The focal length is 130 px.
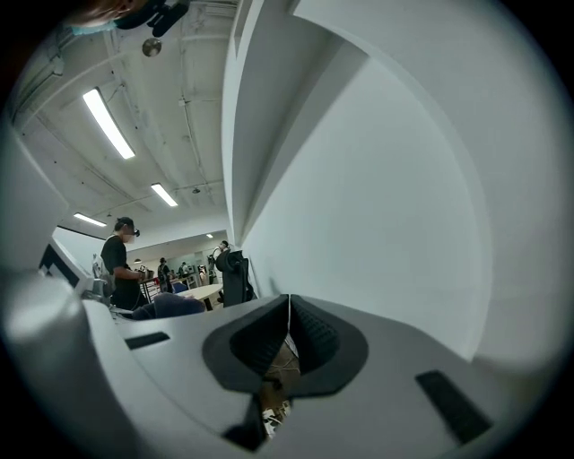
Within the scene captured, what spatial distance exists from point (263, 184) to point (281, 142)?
31.4 cm

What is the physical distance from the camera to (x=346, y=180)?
0.254 meters

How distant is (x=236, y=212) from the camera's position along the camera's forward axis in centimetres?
121.7

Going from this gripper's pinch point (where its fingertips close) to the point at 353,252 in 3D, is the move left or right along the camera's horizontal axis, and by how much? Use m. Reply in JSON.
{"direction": "right", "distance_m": 0.148}

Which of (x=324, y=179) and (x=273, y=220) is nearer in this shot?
(x=324, y=179)

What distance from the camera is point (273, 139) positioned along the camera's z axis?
481 mm

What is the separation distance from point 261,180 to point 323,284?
2.106ft

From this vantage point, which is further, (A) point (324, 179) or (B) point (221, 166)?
(B) point (221, 166)

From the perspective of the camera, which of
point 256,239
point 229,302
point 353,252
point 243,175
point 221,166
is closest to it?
point 353,252

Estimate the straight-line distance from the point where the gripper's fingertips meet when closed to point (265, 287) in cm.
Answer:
139.0

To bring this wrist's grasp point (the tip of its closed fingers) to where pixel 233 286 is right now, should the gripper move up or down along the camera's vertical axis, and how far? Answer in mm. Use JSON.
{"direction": "down", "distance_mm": 379}

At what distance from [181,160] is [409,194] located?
3486mm

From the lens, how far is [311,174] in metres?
0.350

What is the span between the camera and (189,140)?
1893 mm

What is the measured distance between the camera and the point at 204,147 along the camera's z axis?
6.717 ft

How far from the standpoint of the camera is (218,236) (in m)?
5.533

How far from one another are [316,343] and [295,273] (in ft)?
1.807

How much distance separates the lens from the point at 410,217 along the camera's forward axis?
0.160 m

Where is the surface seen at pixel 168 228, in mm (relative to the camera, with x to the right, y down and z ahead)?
(-4168, -19, 3759)

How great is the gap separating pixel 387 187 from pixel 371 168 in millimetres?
43

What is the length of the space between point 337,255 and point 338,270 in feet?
0.135

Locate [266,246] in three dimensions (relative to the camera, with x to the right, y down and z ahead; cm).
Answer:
(-16.2, 12.5, 96.2)

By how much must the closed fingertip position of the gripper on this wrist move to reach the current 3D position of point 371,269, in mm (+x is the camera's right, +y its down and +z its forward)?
(172, 29, 135)

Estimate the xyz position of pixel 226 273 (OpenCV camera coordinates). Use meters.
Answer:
(-0.552, 0.398, 1.098)

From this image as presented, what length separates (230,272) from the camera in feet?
3.291

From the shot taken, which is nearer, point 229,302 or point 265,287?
point 229,302

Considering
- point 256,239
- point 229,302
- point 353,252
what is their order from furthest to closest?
point 256,239, point 229,302, point 353,252
